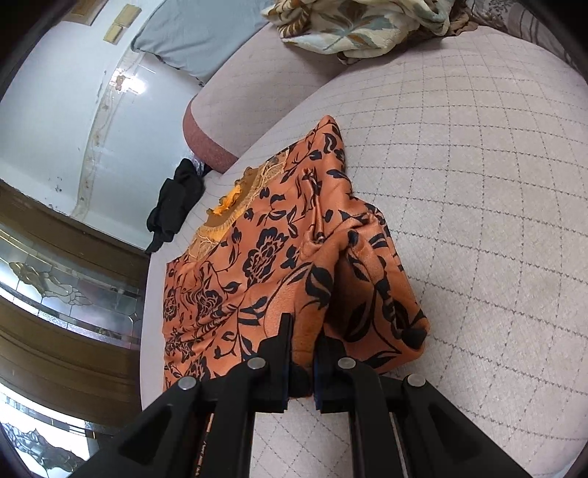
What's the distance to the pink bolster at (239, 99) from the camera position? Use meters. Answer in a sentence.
Its depth is about 0.443 meters.

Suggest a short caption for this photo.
Gripper over a floral cloth

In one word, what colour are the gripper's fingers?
Black

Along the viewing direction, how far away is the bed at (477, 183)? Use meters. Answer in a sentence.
It's about 0.130 meters away.

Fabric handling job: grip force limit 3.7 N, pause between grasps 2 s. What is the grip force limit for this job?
3.7 N

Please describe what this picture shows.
A black two-fingered gripper reaches toward a patterned fabric lying on a pale quilted surface, with a bolster and other cloths nearby.

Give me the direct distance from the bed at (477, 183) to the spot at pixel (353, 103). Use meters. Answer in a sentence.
That's roughly 0.241 meters.

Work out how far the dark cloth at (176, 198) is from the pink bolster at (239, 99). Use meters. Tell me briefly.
roughly 0.335 meters

